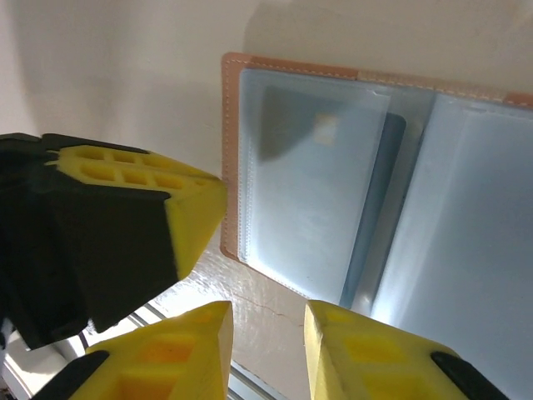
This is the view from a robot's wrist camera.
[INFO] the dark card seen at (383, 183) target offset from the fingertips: Right 4 cm, up 3 cm, forward 3 cm.
